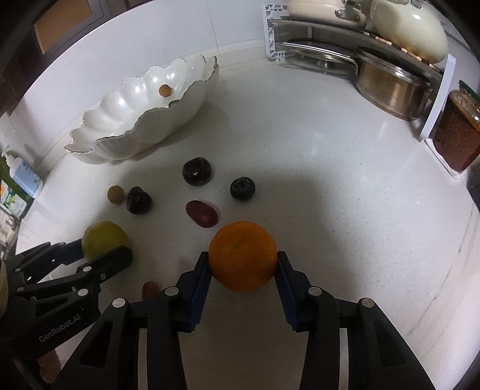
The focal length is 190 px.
<question>Is the orange at 242,255 wider than a width of 8 cm?</question>
<answer>no</answer>
<question>Keeping the camera still, which direction would the small reddish fruit at 149,289 have to move to be centred left-to-right in the image? Answer left or right.</question>
<answer>right</answer>
<question>Which side of the small reddish fruit at 149,289 is the orange at 242,255 on in the image, left or right?</question>
<answer>right</answer>
